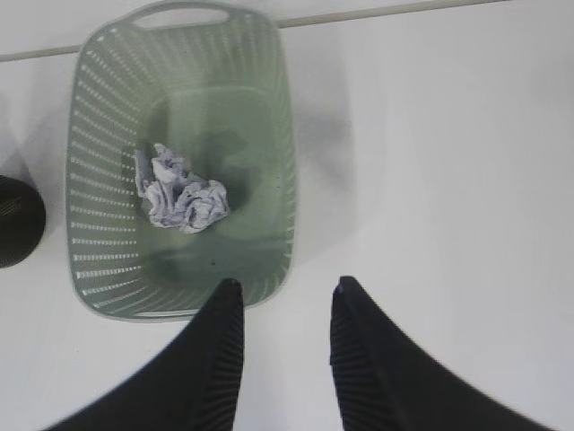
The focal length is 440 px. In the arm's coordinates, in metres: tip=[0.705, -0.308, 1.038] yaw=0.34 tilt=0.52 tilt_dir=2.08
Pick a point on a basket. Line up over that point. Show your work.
Basket: at (200, 89)
Going straight down, the gripper lands at: (307, 252)
Error right in the picture ≈ -0.094 m
Error up in the picture ≈ 0.145 m
Picture right, in the arm's axes = (cos(yaw), sin(yaw)) = (cos(0.34), sin(0.34)) = (0.943, 0.333)
Picture up, in the arm's axes = (-sin(yaw), cos(yaw)) = (-0.333, 0.943)
Move = error right · picture right + error up · picture up = -0.094 · (0.943, 0.333) + 0.145 · (-0.333, 0.943) = (-0.137, 0.105) m
Goal = tip + move = (0.705, -0.308) + (-0.137, 0.105) = (0.568, -0.203) m
Length of the move = √((-0.137)² + 0.105²) = 0.173 m
Already lined up (within 0.02 m)? 0.173 ≥ 0.02, so no
